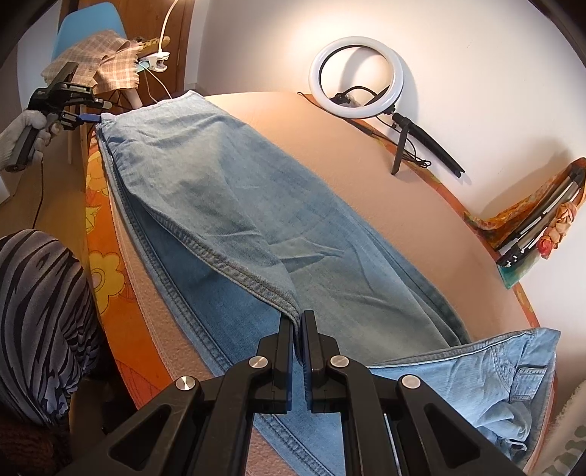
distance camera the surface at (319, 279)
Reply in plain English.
The camera is separated from the surface at (319, 279) by 212 mm.
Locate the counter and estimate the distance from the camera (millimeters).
(384, 181), 373 mm
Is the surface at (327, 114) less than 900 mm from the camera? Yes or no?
Yes
